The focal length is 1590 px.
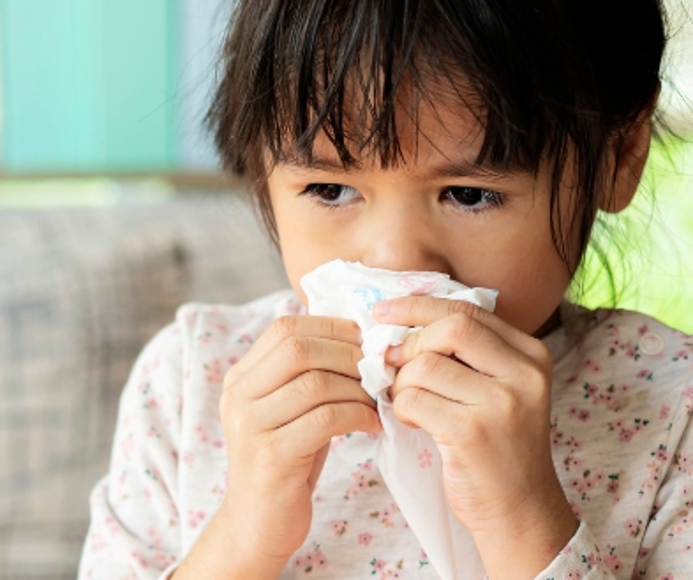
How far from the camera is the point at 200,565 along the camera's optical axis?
2.58 feet

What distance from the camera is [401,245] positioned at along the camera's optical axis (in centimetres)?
76

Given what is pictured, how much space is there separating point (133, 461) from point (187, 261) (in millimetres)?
721

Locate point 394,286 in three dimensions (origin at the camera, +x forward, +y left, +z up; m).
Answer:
(0.75, -0.02, 0.00)

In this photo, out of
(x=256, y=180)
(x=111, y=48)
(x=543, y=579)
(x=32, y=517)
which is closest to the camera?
(x=543, y=579)

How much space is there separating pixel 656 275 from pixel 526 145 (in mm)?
1736

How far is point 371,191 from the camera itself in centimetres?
77

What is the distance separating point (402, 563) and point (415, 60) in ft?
0.88

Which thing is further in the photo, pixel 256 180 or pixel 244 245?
pixel 244 245

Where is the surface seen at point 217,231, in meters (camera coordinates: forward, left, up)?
(1.64, 0.13, 0.06)

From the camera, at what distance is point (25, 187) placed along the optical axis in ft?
7.42

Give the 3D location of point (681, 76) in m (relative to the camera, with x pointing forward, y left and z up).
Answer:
(2.26, -0.47, 0.30)

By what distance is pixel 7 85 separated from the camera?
1.99 metres

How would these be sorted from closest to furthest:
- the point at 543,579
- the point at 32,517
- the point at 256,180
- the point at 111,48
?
the point at 543,579, the point at 256,180, the point at 32,517, the point at 111,48

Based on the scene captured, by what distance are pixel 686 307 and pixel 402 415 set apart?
183cm

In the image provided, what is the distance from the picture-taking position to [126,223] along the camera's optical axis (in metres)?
1.64

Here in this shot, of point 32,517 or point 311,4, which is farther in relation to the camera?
point 32,517

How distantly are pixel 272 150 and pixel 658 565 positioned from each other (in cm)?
29

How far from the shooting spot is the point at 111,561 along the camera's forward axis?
0.88 m

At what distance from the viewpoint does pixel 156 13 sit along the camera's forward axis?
196 centimetres

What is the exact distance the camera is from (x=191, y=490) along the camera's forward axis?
86 cm

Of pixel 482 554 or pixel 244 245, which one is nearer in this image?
pixel 482 554

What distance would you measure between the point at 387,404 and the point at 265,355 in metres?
0.06
